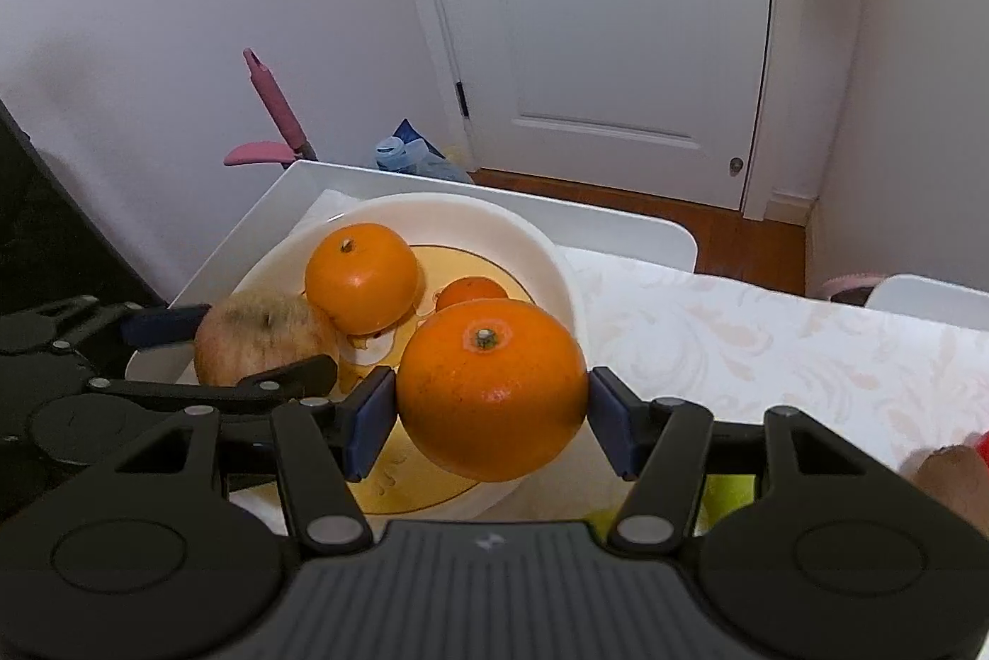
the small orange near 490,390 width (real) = 49 millimeters
